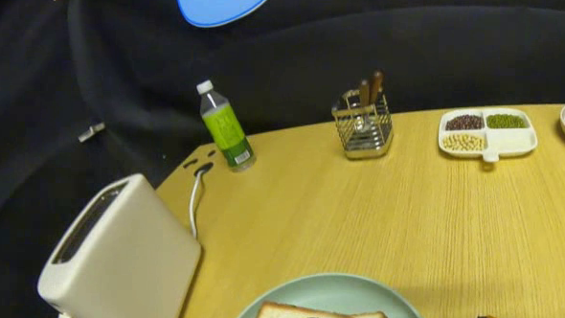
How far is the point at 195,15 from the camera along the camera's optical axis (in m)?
0.717

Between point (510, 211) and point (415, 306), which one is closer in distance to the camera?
point (415, 306)

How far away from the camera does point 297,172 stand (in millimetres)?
537

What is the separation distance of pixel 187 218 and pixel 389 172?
0.354 m

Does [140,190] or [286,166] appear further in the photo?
[286,166]

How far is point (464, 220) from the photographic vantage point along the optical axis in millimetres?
294

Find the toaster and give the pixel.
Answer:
[120, 267]

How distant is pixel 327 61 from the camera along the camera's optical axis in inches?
26.03

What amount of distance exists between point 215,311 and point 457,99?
62.5cm

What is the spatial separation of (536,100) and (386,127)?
36.8 centimetres

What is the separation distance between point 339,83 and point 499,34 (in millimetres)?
362

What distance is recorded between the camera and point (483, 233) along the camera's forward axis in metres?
0.267

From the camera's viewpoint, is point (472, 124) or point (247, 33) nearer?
point (472, 124)

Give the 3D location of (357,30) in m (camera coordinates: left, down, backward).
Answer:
(-0.129, -0.310, -0.594)

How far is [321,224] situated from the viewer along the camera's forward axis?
38.9cm

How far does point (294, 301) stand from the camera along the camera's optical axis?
27.3cm

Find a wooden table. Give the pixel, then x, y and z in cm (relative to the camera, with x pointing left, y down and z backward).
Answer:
(508, 229), at (-22.9, 8.1, -25.5)

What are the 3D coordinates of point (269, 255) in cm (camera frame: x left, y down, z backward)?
(2.1, 13.2, -37.3)

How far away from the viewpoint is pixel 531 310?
0.166 meters
